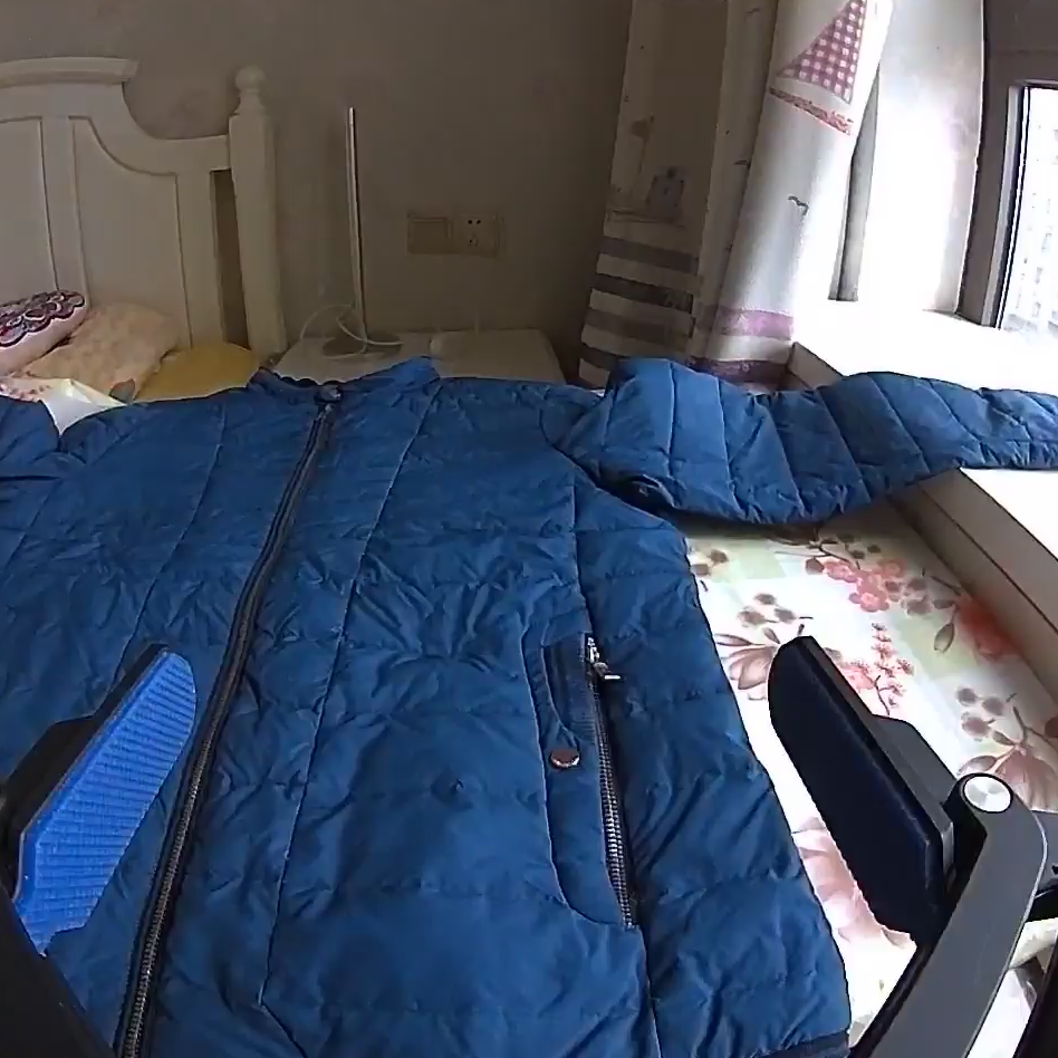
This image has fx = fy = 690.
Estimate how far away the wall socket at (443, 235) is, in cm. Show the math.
True span ~ 18.4 cm
Edge pixels: (406, 235), (501, 235)
Span in pixels = 501 - 406 = 95 px
Depth = focal length * true span / span in pixels = 690 * 18.4 / 95 = 133.6 cm
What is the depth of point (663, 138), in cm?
93.6
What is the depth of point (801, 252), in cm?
60.9
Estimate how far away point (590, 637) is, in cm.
35.6
